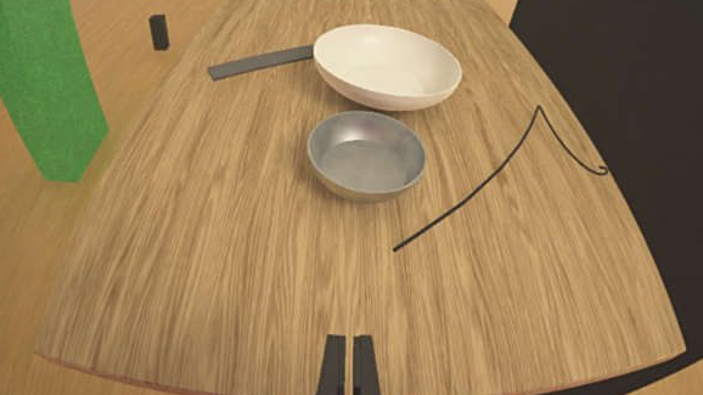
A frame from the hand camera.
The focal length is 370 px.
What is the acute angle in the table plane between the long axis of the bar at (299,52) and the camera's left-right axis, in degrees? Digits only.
31
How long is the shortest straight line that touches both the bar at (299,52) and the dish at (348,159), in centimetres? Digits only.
16.9
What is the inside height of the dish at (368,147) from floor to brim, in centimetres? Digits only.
2.6
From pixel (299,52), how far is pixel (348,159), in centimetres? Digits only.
22.6
